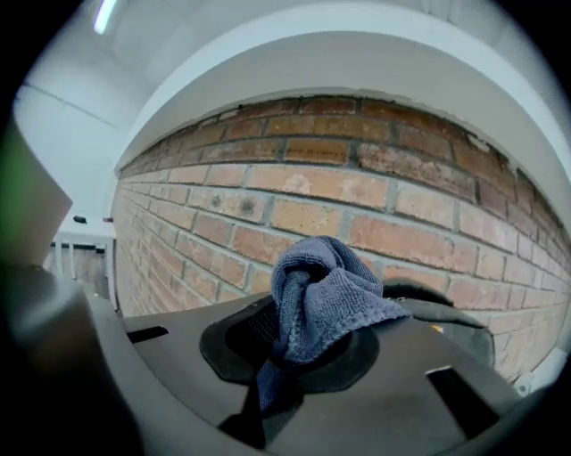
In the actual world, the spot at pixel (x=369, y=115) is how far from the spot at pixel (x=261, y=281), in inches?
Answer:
13.6in
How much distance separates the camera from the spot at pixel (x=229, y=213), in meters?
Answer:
0.242m
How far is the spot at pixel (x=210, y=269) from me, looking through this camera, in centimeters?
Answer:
24.1cm
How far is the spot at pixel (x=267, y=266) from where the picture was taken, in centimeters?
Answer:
20.7cm
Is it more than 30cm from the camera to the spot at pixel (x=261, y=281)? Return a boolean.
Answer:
False
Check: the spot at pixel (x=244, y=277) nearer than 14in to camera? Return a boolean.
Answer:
True
